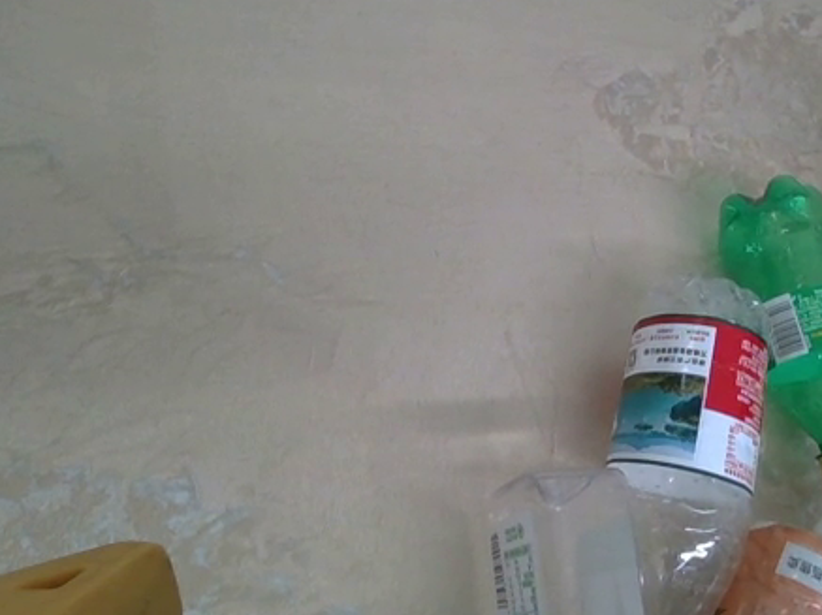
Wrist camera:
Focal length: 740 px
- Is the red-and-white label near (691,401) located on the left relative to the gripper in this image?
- no
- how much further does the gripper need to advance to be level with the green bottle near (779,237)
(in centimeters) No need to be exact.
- roughly 28 cm
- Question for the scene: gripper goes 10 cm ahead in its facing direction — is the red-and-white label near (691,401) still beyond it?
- yes
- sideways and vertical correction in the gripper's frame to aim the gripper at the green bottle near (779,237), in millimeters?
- 129 mm right, 64 mm down
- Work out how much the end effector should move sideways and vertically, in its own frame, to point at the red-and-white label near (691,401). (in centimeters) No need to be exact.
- 7 cm right, 9 cm down
